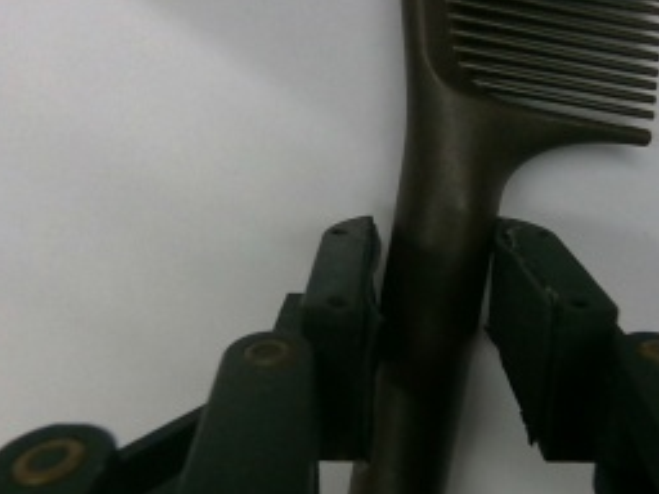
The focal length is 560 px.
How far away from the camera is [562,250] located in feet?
0.257

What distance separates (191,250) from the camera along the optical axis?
11.6 cm

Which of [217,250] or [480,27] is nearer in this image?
[480,27]

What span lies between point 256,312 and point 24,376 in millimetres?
51

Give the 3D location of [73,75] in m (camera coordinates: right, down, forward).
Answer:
(-0.050, -0.033, 0.113)

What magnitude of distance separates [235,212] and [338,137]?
25mm

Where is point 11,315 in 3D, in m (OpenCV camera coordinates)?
(-0.065, 0.014, 0.122)

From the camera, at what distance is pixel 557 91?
0.082 m

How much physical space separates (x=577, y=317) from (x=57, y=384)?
0.106 meters

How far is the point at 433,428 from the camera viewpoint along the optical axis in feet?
0.286

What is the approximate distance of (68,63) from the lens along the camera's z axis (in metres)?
0.113

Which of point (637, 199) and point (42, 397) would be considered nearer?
point (637, 199)

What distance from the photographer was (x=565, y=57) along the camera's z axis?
0.266ft

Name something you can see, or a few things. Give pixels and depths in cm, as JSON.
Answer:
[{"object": "dark comb", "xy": [462, 181], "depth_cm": 8.1}]

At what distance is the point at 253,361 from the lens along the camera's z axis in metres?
0.067

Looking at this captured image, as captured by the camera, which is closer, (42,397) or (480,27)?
(480,27)

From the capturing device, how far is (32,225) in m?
0.119
